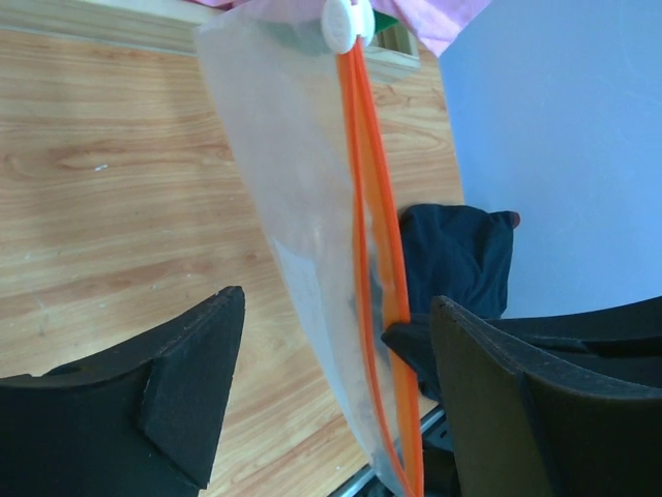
How far into the scene is pixel 423,82, counting from the camera? 61.2cm.
Give me the range from the camera to pixel 47,192. 27.5cm.
In terms of distance to the camera, which is greater: pixel 150,297 or pixel 402,381? Pixel 150,297.
Depth estimate for pixel 198,15, please. 30.8cm.
